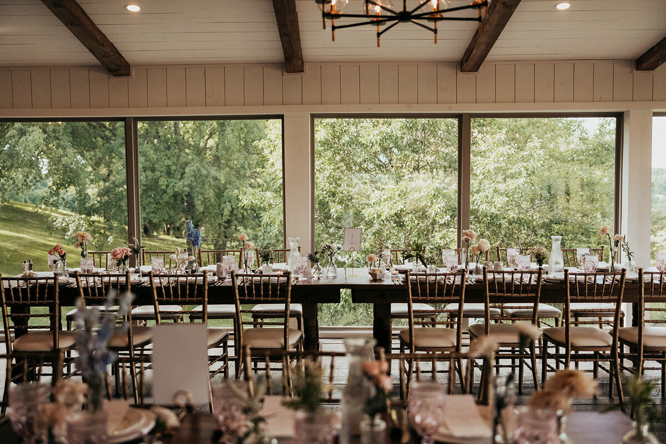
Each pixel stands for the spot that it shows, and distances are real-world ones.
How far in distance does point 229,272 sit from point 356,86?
2.29 meters

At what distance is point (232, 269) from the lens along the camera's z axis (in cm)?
370

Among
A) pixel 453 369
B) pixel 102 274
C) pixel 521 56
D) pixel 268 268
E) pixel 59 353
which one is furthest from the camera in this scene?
pixel 521 56

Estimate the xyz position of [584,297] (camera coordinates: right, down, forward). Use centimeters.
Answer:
(171, 51, 330)

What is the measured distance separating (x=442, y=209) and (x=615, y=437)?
362cm

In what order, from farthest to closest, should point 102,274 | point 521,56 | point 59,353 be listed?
point 521,56
point 102,274
point 59,353

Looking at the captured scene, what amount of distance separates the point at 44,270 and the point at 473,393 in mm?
4308

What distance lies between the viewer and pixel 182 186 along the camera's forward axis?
5012 mm

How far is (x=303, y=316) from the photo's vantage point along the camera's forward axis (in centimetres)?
356

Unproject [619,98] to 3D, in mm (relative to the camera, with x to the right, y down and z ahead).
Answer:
(2818, -1219, 4781)

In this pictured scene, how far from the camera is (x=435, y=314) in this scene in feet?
12.2

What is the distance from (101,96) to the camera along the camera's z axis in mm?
4863

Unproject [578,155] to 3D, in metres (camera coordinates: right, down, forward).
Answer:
(2.49, -0.68, 4.93)

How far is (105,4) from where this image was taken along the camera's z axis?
12.8 ft

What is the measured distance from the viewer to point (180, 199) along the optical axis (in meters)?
5.03

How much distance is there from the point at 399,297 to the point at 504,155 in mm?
2275

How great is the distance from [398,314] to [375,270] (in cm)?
50

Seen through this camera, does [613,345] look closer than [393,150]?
Yes

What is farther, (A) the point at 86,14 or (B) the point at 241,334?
(A) the point at 86,14

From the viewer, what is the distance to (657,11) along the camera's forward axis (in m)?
3.99

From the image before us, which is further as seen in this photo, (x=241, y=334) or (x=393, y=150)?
(x=393, y=150)

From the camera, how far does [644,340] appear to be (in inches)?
128

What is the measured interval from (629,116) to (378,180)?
2529 mm
